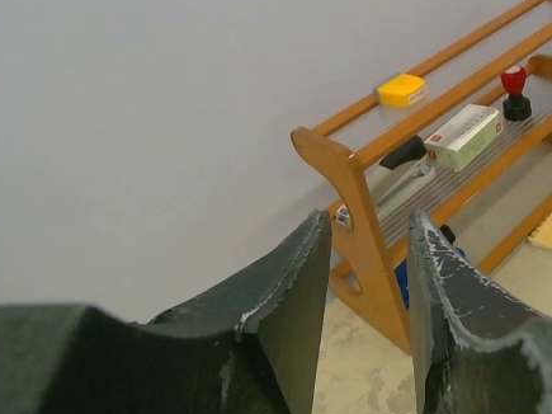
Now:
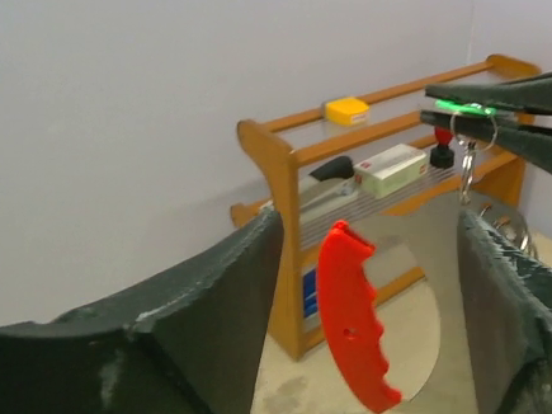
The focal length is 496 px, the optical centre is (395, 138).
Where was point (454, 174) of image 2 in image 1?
[535, 123]
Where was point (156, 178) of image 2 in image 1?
[229, 203]
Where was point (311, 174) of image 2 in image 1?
[380, 164]
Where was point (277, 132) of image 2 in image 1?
[332, 134]
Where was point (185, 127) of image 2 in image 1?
[243, 146]
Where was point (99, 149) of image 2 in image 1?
[166, 190]
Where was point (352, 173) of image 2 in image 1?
[423, 151]
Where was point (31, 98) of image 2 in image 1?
[86, 160]
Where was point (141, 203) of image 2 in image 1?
[221, 231]
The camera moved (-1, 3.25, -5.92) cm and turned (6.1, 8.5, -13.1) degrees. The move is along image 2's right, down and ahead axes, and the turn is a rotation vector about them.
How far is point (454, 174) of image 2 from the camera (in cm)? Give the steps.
Same point in image 1: (535, 123)
Lens distortion: small
Corrected for the turn = (535, 123) rotated by (-6.1, -8.5, 13.1) degrees = (453, 198)
Shift in y = 198 - 174 = 24 px
Pixels from centre = 198 - 138 = 60 px
Depth = (focal length * move down - pixels from centre * move ahead) / shift = (496 * 3.25 - 60 * (-5.92)) / 24 = (1612 - (-355.2)) / 24 = 1967.2 / 24 = 82.0 cm
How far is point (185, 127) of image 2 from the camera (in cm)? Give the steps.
Same point in image 1: (243, 146)
Lens distortion: small
Corrected for the turn = (243, 146) rotated by (-6.1, -8.5, 13.1) degrees = (154, 155)
Shift in x = 154 - 185 = -31 px
Pixels from centre = 154 - 395 = -241 px
Depth = (focal length * move right - pixels from centre * move ahead) / shift = (496 * (-1) - (-241) * (-5.92)) / (-31) = (-496 - 1426.72) / (-31) = -1922.72 / (-31) = 62.0 cm
